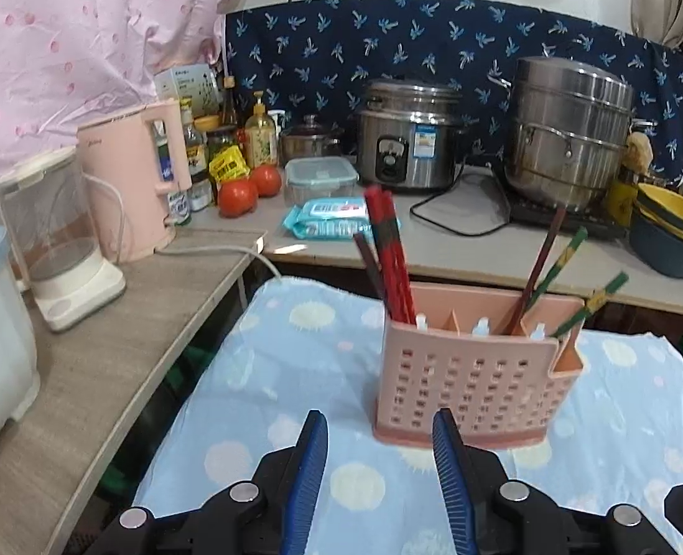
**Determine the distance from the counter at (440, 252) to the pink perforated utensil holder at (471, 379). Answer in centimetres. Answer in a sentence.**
My estimate is 37.2 cm.

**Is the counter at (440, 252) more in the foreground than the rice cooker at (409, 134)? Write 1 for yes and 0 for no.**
1

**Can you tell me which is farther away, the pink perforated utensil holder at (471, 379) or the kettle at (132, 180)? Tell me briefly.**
Probably the kettle.

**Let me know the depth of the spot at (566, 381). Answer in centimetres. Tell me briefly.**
Depth: 28.8 cm.

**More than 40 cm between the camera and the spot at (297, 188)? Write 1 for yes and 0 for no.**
1

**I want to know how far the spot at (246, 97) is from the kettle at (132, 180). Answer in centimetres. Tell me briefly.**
About 71.3 cm.

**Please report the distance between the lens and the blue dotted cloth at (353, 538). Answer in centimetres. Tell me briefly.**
Somewhere near 25.7 cm.

